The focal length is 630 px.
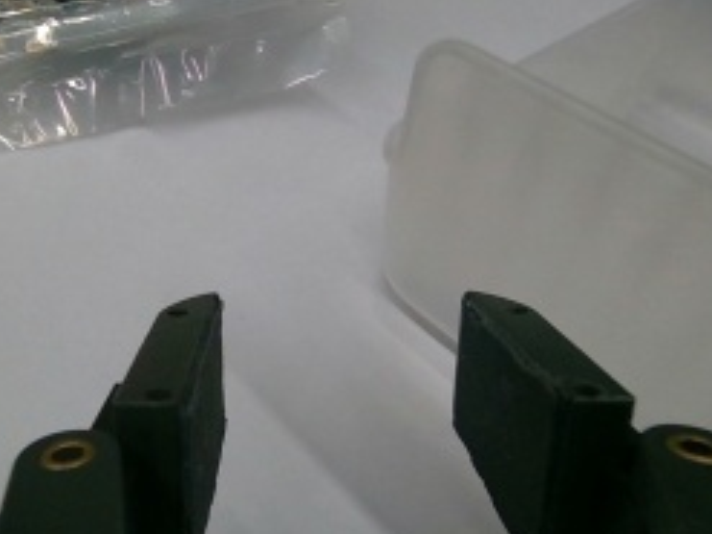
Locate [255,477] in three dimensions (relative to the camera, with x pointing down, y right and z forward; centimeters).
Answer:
(5.5, -2.6, 15.8)

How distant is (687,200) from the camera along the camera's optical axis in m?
0.115

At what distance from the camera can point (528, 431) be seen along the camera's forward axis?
0.079 metres

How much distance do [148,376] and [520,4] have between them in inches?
14.32

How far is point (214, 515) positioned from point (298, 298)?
76 millimetres

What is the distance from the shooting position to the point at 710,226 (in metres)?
0.115

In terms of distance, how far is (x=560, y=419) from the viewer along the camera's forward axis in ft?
0.240

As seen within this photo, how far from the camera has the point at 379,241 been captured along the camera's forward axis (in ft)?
0.743

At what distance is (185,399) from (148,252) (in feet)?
0.495

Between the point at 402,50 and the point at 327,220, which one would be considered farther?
the point at 402,50

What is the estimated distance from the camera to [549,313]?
152 millimetres

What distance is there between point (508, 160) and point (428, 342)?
0.076m

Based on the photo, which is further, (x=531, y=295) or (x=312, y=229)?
(x=312, y=229)

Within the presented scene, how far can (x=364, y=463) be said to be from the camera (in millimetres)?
166

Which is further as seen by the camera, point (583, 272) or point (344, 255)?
point (344, 255)

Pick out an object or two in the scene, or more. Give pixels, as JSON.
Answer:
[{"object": "bag", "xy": [108, 24]}]

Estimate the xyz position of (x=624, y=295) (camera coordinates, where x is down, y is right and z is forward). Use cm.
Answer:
(0.6, 5.4, 13.5)

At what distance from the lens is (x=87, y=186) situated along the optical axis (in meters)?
0.230
